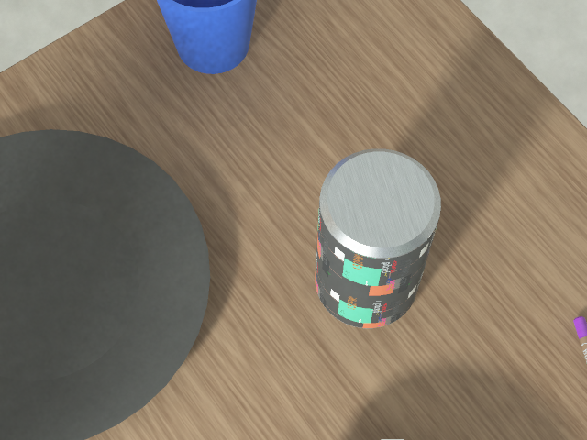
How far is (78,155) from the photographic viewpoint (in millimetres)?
721

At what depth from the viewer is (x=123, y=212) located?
0.710m

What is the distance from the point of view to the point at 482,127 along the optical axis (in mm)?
747

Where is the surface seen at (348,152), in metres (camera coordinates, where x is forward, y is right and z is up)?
(0.738, 0.037, 0.046)

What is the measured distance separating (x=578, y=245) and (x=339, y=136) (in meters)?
0.174

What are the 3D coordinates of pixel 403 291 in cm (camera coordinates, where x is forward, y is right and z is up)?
(63.5, 6.4, -4.1)

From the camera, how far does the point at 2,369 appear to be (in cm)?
66.9

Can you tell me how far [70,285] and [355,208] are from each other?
0.693 feet

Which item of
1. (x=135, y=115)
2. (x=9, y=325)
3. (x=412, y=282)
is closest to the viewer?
(x=412, y=282)

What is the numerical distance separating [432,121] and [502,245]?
101mm

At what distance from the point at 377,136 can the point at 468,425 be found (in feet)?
0.678

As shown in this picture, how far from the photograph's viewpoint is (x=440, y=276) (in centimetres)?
70.0

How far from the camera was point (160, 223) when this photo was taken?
70.2cm

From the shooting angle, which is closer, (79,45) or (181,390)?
(181,390)

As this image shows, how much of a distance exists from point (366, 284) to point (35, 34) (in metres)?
1.163

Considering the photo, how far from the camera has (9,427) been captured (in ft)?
2.111

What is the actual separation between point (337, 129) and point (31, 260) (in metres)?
0.222

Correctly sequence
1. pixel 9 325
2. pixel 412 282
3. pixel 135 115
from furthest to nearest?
1. pixel 135 115
2. pixel 9 325
3. pixel 412 282

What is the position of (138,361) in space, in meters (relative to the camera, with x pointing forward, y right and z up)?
(0.664, -0.095, -0.086)

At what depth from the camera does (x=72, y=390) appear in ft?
2.163

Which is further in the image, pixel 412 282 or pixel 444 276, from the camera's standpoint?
pixel 444 276

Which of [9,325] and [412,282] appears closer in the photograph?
[412,282]

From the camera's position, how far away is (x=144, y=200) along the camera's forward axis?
709mm
